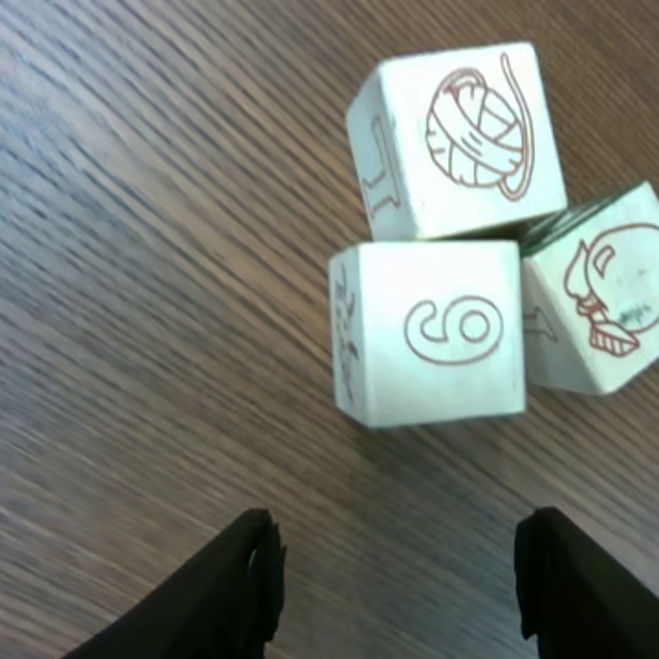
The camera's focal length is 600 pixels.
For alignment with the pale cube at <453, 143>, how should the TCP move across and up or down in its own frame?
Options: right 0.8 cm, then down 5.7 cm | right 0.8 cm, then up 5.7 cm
right 0.8 cm, then up 5.7 cm
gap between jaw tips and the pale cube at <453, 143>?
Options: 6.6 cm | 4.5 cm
6.6 cm
